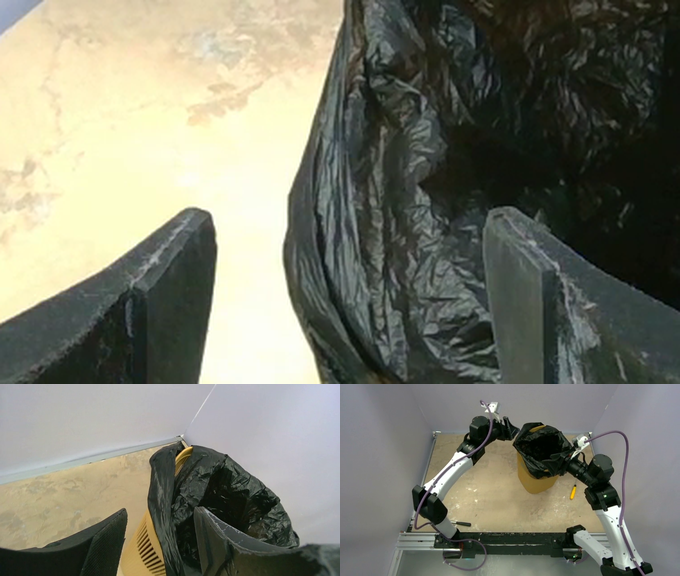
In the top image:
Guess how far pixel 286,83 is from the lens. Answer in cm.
Around 68.3 cm.
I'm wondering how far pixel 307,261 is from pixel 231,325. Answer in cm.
Around 35.2 cm, point to point.
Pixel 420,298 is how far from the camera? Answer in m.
0.212 m or so.
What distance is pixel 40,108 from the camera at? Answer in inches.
The camera is 29.4 in from pixel 40,108.
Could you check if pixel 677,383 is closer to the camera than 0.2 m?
yes
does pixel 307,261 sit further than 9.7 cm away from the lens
yes
